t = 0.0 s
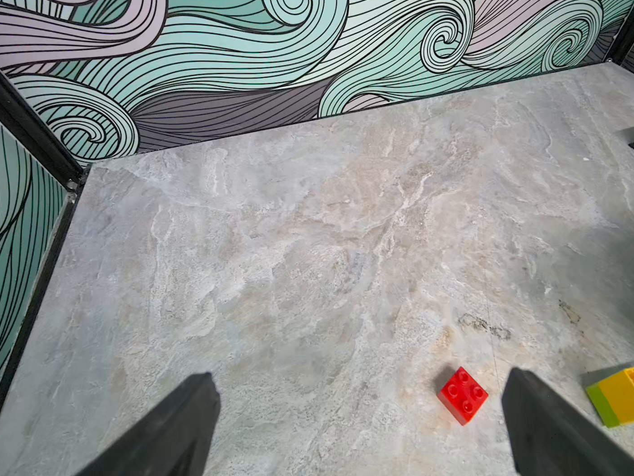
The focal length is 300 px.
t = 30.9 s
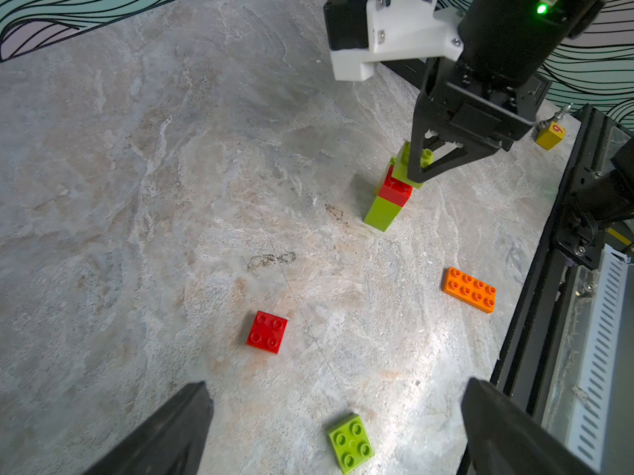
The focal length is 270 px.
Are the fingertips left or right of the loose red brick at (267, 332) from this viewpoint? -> Right.
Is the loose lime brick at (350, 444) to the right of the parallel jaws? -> Yes.
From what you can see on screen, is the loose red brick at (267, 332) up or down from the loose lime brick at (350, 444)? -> Up.
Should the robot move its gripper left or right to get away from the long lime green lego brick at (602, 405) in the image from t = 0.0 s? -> Left.
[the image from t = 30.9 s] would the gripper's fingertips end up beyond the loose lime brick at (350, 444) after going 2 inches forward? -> No.
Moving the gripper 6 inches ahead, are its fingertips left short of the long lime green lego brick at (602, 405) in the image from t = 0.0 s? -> No.
